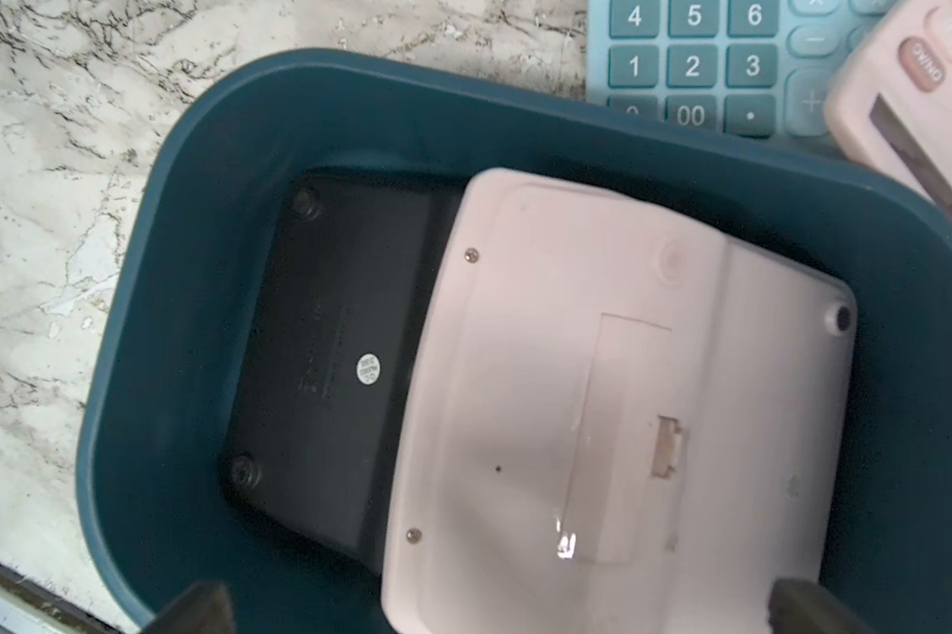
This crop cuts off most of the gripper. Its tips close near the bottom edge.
fingers to the dark teal storage box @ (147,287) how far
In millimeters, please.
=> 136 millimetres
My fingers vs the face-down pink calculator @ (612,425): how far apart, left to right? In millimeters, please.
=> right 30 millimetres
Sideways move to line up with the black calculator @ (321,339), please. In millimeters, please.
=> left 59 millimetres
Along the gripper's pointing direction, how far is the fingertip plane from the face-down pink calculator @ (612,425)? In millimeters, please.
=> 50 millimetres
